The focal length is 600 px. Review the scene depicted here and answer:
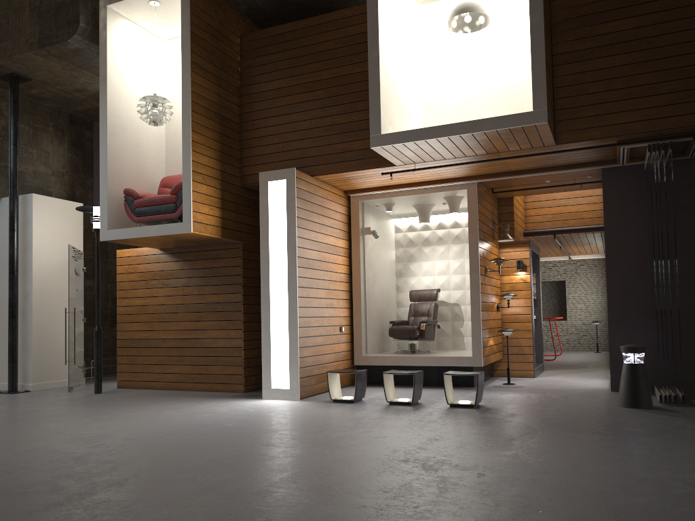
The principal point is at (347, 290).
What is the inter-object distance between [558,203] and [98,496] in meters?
9.82

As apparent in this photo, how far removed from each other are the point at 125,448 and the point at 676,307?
20.0ft

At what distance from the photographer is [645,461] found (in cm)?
425

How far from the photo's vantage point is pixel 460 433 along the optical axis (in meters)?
5.43

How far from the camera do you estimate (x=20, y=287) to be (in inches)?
388

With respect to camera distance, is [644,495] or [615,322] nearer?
[644,495]

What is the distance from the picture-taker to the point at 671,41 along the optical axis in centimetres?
667

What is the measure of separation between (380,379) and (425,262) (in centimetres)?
248

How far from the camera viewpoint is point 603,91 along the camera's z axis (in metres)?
6.95

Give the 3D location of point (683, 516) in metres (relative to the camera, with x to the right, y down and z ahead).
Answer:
(1.73, 1.16, 3.09)

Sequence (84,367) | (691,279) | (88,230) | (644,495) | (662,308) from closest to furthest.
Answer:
(644,495), (662,308), (691,279), (84,367), (88,230)

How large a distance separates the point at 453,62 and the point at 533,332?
4.52m

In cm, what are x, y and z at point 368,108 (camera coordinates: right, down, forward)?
(28, -247, 814)

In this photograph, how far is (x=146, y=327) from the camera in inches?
377

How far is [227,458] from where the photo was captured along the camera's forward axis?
4610 mm

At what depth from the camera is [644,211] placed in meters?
8.00

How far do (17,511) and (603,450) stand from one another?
13.2ft

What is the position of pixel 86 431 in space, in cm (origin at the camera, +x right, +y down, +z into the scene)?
(-258, 139, 595)

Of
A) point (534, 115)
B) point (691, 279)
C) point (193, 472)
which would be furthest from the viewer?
point (691, 279)

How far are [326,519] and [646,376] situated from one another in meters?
4.92

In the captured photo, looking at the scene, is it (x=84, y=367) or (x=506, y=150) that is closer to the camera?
(x=506, y=150)

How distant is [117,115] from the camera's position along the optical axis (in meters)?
8.69
